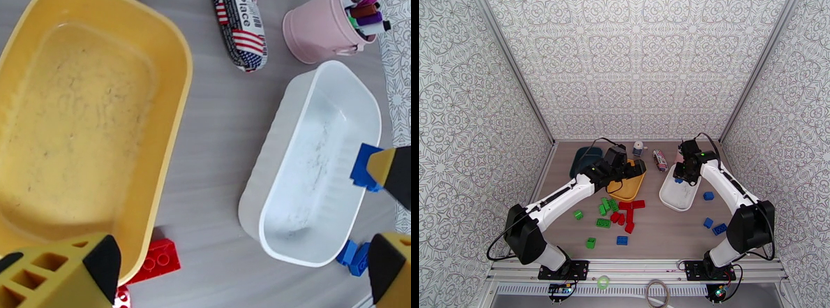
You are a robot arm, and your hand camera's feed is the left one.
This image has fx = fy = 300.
How much left-right adjustment before the fingers are lined up with the yellow tray at (x=79, y=120), in cm? Answer in a sentence. Measured left/right from the fingertips, the yellow tray at (x=79, y=120) sits 14.9 centimeters left.
how much further does the gripper need to advance to be level with the yellow tray at (x=79, y=120)
(Unit: cm) Answer in a sentence. Along where the gripper points, the separation between its tips and the yellow tray at (x=79, y=120) is 16.3 centimeters.
